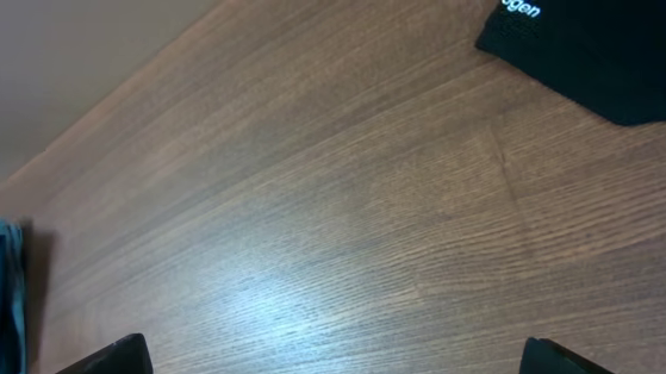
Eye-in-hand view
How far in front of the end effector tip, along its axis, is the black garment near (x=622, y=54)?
6.5 inches
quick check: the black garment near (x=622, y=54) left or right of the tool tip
right
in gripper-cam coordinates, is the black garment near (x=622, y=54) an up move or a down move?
up
